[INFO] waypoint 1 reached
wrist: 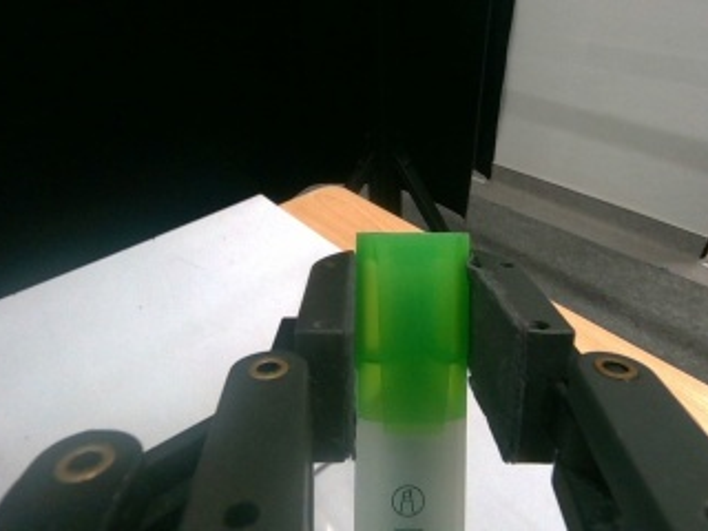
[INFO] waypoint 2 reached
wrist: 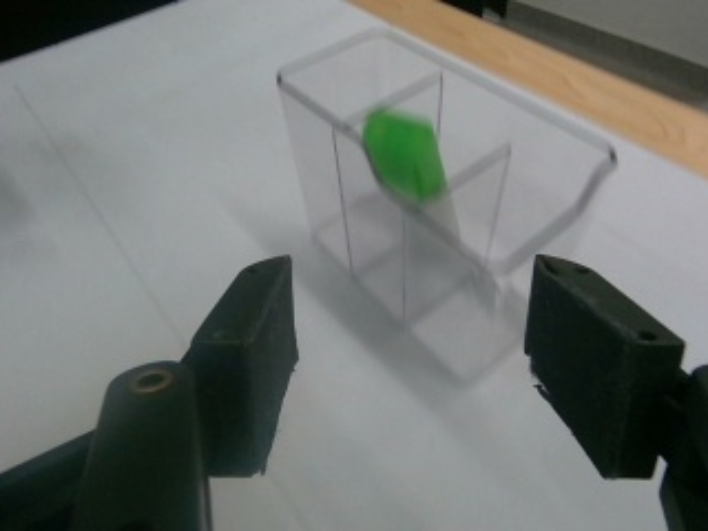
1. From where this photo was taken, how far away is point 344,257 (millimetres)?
roughly 255 millimetres
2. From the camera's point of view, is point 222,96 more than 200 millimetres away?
yes
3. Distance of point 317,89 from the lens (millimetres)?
roughly 219 millimetres
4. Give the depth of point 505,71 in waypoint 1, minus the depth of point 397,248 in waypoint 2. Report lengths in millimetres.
1526 millimetres
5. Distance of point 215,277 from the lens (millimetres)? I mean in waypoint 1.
roughly 426 millimetres
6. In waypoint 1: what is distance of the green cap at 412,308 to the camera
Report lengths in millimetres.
roughly 89 millimetres
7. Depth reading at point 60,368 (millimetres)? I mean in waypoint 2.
roughly 241 millimetres
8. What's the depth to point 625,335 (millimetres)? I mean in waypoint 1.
roughly 1219 millimetres
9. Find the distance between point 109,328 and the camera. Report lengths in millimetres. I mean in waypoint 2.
roughly 253 millimetres
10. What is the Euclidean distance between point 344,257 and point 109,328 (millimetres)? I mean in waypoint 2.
roughly 127 millimetres
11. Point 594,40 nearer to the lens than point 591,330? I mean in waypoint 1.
no
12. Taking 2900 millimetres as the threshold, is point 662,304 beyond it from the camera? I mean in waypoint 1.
no
